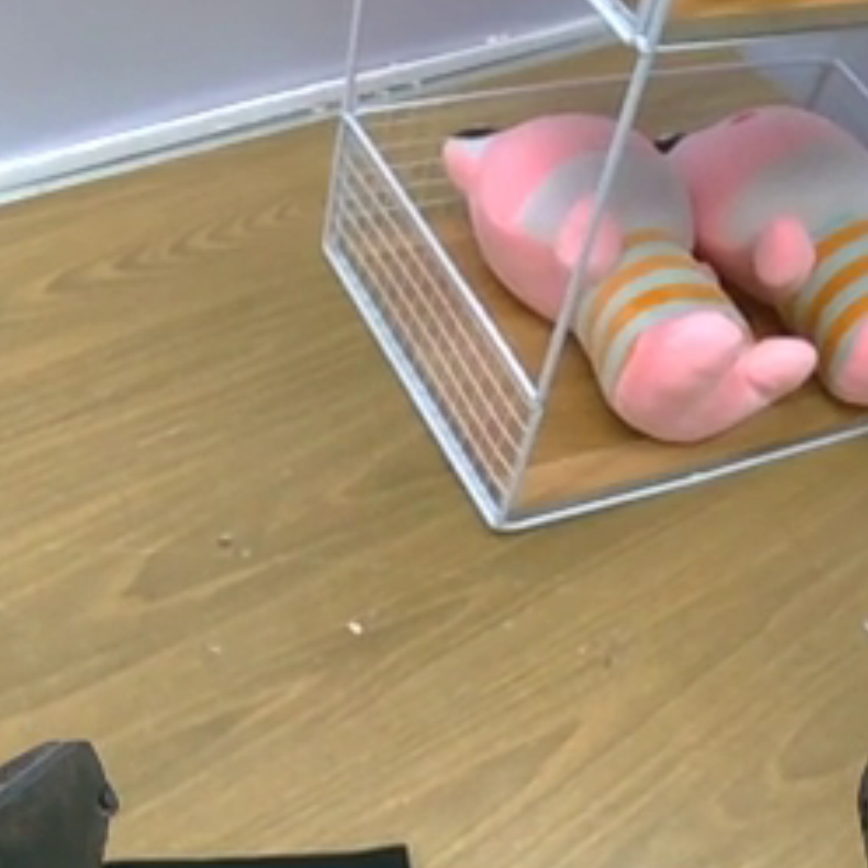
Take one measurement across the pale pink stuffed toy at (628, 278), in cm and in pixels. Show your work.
Physical span ≈ 17.1 cm
Edge pixels: (513, 128), (739, 422)
Span in the image = √((739 − 513)² + (422 − 128)²) = 371 px
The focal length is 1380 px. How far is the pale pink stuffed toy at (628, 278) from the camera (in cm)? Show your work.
Depth = focal length × physical span ÷ span in the image = 1380 × 17.1 ÷ 371 = 63.6 cm
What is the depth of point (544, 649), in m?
0.58
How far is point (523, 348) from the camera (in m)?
0.66
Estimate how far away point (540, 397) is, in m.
0.54
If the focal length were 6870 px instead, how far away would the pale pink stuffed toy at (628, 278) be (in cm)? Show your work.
Depth = focal length × physical span ÷ span in the image = 6870 × 17.1 ÷ 371 = 316.6 cm
